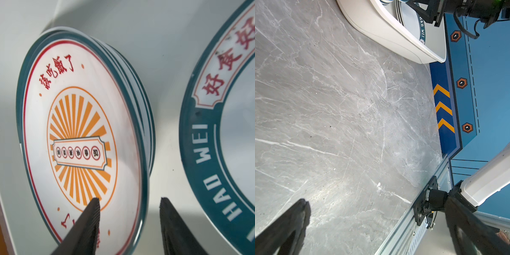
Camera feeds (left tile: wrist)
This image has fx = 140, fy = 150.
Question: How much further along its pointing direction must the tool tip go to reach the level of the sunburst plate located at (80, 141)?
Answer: 0.059 metres or so.

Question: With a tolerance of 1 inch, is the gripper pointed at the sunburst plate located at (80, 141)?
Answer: No

